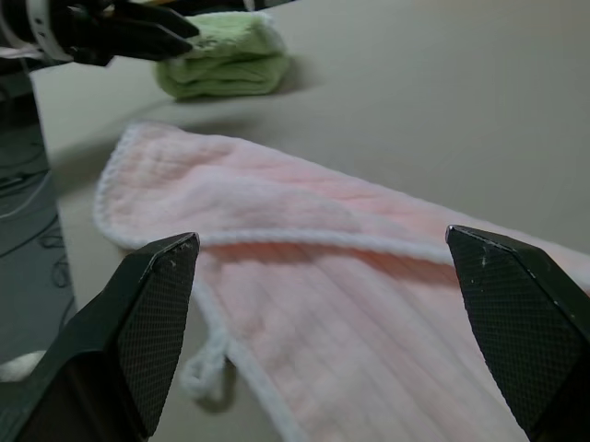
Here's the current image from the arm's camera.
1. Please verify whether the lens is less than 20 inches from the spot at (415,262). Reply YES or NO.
YES
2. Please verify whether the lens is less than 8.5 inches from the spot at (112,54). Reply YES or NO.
NO
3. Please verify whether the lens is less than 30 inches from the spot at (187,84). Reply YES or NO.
YES
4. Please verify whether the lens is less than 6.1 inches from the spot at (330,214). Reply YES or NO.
NO
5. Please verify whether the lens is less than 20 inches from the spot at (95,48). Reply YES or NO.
YES
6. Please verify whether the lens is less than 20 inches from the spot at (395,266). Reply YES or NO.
YES
